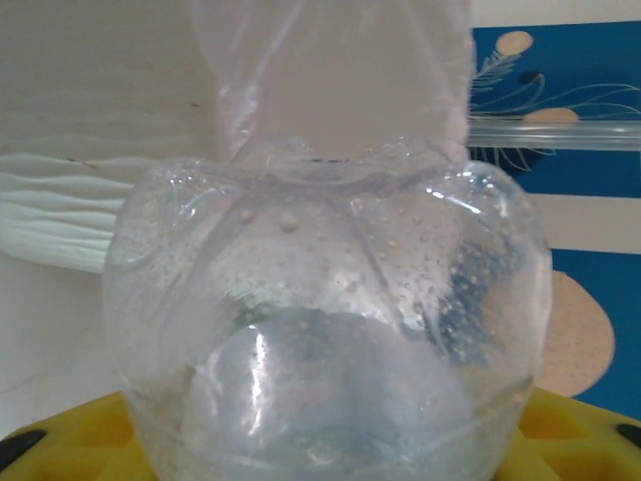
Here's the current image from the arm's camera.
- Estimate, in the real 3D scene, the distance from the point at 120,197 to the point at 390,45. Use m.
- 0.148 m
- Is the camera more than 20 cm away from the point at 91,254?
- yes
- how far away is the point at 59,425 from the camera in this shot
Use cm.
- 6.6 cm
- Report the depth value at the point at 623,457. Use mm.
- 55 mm
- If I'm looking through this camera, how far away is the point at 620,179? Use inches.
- 30.0 in
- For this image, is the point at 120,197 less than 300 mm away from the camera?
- yes
